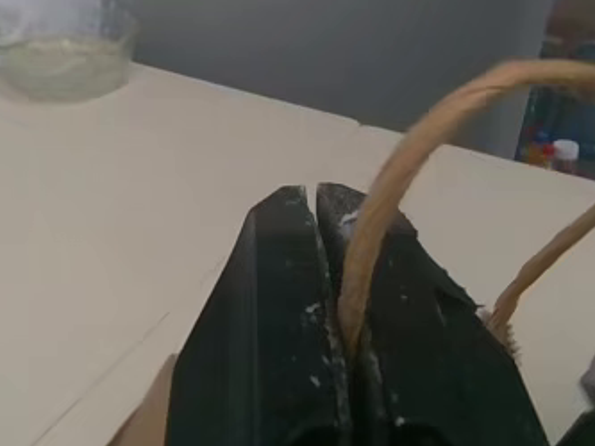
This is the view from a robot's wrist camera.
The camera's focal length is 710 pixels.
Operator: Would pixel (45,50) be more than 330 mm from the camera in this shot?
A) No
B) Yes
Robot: B)
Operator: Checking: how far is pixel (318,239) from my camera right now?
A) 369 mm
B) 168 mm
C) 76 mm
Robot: C)
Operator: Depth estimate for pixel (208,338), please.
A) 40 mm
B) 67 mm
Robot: B)
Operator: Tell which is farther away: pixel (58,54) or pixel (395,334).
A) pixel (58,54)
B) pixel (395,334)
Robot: A)
